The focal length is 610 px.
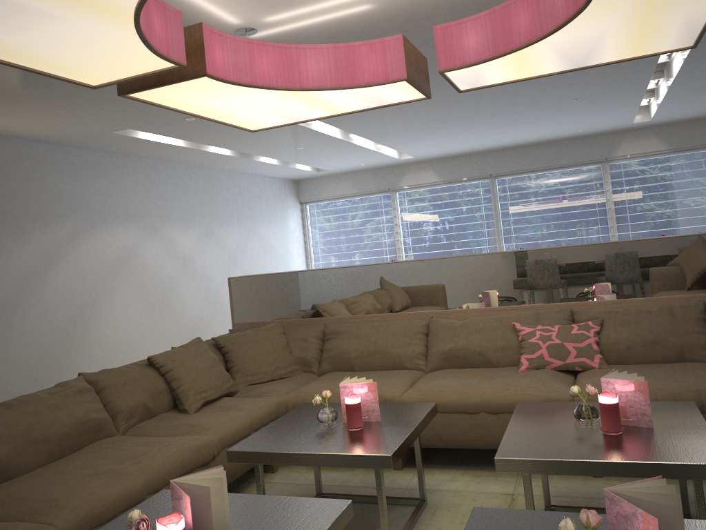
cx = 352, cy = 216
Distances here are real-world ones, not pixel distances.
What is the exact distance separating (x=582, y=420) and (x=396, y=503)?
3.06 ft

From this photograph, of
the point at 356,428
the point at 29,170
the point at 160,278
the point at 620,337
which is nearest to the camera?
the point at 356,428

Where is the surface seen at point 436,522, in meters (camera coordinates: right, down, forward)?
(0.33, 1.22, 2.43)

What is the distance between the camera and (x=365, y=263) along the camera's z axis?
434 inches

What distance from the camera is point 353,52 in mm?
2971

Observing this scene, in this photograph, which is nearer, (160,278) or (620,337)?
(620,337)

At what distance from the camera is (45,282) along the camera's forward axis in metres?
5.95

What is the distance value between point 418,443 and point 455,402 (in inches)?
14.1

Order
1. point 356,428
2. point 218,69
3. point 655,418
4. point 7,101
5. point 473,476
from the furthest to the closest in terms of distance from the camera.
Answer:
point 7,101
point 473,476
point 218,69
point 356,428
point 655,418

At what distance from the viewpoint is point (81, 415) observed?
2563 millimetres

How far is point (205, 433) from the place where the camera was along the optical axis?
8.76 ft

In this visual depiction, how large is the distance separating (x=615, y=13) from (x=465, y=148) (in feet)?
23.8

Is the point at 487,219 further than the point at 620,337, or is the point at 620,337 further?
the point at 487,219

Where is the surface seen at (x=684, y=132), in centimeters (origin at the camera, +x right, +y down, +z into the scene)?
(491, -125, 904)

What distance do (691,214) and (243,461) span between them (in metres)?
8.83

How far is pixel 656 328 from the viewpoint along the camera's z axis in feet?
9.98

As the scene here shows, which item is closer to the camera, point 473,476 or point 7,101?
point 473,476

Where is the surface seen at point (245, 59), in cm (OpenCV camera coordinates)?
(-49, -71, 275)

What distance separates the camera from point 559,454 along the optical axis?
191 centimetres

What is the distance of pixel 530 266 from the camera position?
141 inches

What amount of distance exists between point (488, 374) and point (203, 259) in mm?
5883

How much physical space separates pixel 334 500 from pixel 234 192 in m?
7.87

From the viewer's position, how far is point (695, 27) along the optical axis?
2.60 metres
